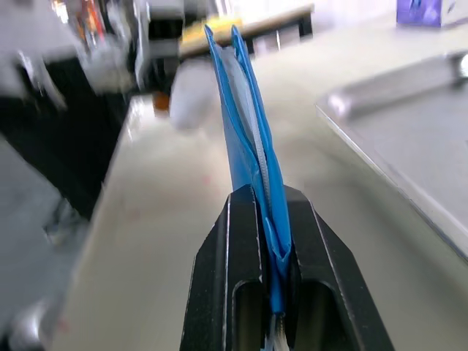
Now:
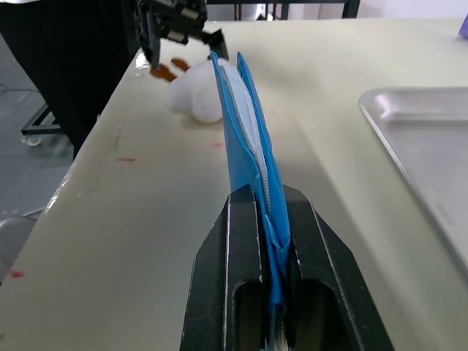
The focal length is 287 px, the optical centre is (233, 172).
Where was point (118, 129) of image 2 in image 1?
[121, 193]
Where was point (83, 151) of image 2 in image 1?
[96, 218]
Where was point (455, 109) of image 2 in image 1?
[402, 86]
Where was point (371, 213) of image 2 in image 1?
[345, 193]
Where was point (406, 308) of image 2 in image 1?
[388, 259]
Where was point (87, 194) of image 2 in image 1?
[106, 251]
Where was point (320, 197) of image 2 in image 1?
hidden
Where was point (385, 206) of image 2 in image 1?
[357, 184]
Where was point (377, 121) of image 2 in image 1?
[335, 117]
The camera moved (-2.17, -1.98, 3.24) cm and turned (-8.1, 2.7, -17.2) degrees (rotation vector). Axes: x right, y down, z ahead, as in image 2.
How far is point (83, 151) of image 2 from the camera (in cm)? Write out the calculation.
Match in image 1: (96, 218)
Lens distortion: small
Corrected for the turn = (96, 218) rotated by (8.1, -2.7, 17.2) degrees = (78, 133)
Parallax in y = 133 − 151 = -18 px
Pixels from centre = 133 − 172 = -39 px
Depth = (focal length × move down − pixels from centre × move ahead) ÷ parallax = (287 × (-1.98) − (-39) × 3.24) ÷ (-18) = (-568.26 − (-126.36)) ÷ (-18) = -441.9 ÷ (-18) = 24.5 cm
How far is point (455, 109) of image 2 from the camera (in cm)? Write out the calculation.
Match in image 1: (402, 86)
Lens distortion: too large to triangulate
Depth ≈ 29.0 cm
